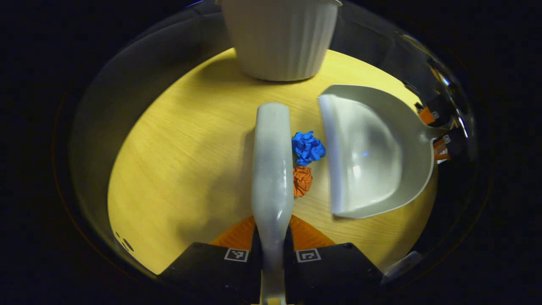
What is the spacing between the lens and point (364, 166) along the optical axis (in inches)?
6.64

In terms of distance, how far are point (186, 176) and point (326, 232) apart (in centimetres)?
21.6

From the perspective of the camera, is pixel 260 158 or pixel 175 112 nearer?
pixel 260 158

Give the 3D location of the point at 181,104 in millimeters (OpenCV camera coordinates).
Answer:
(-186, -119, 221)

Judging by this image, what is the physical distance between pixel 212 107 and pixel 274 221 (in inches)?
8.42

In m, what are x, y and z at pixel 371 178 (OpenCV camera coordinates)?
(0.152, 0.040, 0.162)

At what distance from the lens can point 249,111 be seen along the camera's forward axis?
0.194 metres

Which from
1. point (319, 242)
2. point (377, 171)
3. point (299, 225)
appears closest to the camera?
point (319, 242)

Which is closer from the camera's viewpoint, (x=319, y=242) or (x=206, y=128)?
(x=319, y=242)

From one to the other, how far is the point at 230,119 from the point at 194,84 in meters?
0.181

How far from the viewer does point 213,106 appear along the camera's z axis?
0.205m

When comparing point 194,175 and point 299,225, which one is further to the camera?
point 194,175

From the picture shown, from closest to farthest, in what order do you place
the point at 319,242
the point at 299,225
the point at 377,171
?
1. the point at 319,242
2. the point at 299,225
3. the point at 377,171

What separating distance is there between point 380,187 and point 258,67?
0.306 m

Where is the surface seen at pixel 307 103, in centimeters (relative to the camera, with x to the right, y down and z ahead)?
(6.4, -10.3, 21.5)

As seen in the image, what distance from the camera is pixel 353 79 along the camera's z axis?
24.4 cm

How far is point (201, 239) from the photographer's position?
136 mm

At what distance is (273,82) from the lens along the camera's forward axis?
226mm

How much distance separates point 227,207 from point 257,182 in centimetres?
7.3

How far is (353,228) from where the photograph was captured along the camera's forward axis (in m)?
0.139

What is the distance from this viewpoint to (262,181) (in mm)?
113

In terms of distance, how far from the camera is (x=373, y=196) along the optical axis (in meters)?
0.153

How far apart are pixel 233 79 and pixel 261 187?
0.248m
